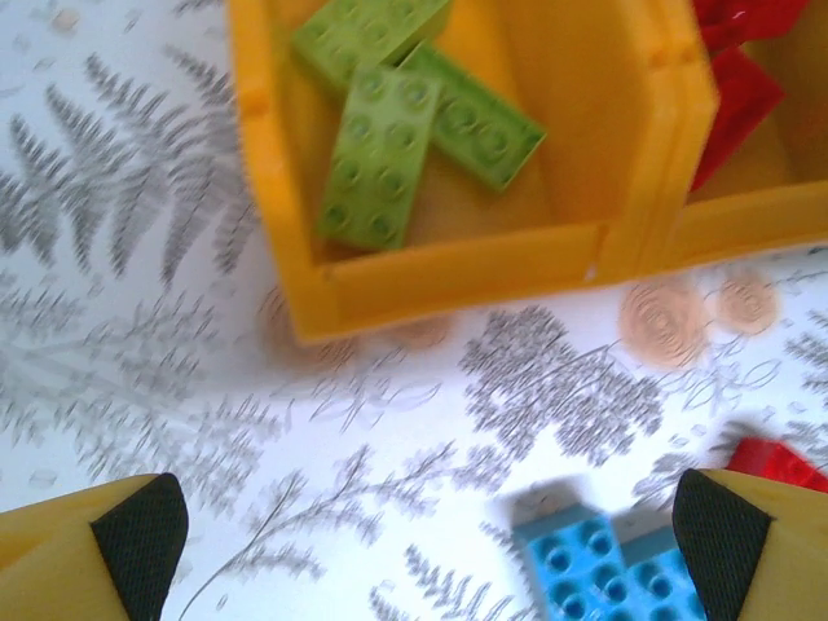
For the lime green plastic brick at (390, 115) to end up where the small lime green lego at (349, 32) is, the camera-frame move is 2 centimetres to the left, 4 centimetres up and 2 centimetres forward.
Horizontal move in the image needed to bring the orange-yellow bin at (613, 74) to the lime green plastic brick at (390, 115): left.
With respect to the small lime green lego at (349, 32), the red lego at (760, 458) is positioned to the right in the frame.
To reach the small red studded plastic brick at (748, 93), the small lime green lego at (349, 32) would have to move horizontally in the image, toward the right.
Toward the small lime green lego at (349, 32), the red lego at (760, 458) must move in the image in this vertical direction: up.
